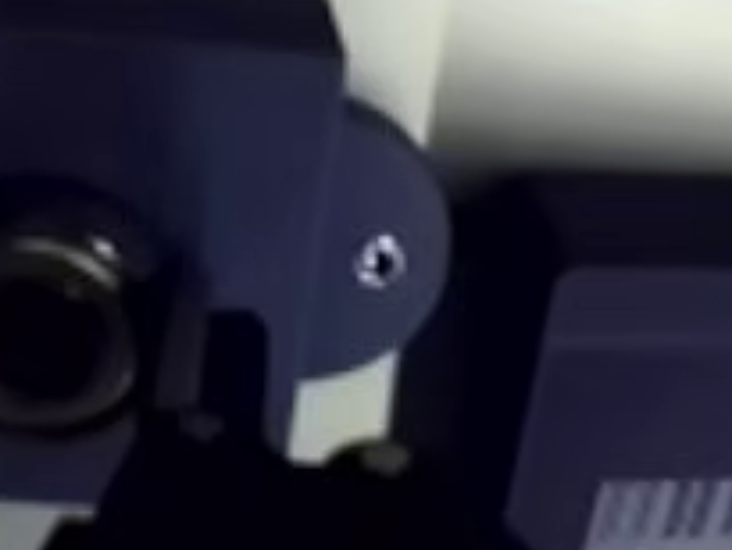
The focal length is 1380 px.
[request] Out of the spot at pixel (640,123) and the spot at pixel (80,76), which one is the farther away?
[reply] The spot at pixel (640,123).
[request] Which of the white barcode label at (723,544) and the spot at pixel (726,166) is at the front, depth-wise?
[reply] The spot at pixel (726,166).
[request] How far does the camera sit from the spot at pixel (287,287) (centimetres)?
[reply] ~18.7 centimeters.
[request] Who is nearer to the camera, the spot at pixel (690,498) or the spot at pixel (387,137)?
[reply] The spot at pixel (387,137).
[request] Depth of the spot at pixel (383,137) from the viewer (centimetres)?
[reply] ~19.4 centimeters.
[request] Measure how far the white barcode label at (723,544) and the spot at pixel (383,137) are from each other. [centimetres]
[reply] ~10.9 centimeters.
